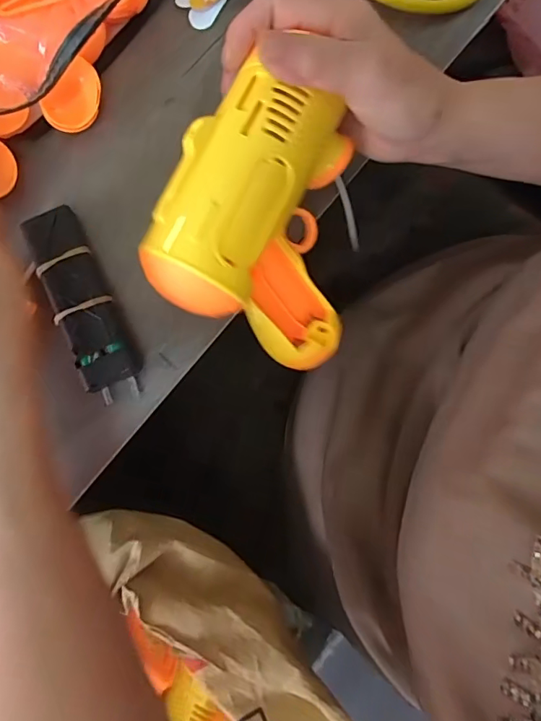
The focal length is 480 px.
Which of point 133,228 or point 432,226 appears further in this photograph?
point 432,226

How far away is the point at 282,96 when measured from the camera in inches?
8.17

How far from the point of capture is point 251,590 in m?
0.34

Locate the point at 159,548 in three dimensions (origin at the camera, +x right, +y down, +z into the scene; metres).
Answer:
(-0.069, 0.109, 0.312)

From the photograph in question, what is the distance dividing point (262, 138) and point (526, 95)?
0.491 feet

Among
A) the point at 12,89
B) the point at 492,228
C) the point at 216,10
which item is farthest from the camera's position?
the point at 492,228

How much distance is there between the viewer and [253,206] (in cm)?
21.1

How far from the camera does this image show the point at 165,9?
28.8 centimetres

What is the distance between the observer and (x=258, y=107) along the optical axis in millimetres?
207

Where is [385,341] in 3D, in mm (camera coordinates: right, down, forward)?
(71, -16, 323)

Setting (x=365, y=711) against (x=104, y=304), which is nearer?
(x=104, y=304)

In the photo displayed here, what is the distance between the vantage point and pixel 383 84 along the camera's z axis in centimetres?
20.6

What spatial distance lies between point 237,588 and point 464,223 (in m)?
0.33

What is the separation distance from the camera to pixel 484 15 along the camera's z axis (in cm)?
31.3

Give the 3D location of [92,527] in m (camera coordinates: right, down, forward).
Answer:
(-0.116, 0.102, 0.322)

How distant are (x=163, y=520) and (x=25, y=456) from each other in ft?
0.51

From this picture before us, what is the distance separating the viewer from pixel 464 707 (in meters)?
0.18

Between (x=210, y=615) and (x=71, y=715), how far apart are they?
0.13 meters

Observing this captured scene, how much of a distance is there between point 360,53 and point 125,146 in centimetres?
15.9

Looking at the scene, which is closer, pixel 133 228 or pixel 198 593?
pixel 133 228

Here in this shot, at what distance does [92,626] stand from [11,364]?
0.12m

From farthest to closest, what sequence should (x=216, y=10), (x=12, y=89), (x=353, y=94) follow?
(x=216, y=10) → (x=12, y=89) → (x=353, y=94)

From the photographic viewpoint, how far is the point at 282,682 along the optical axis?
1.058 feet
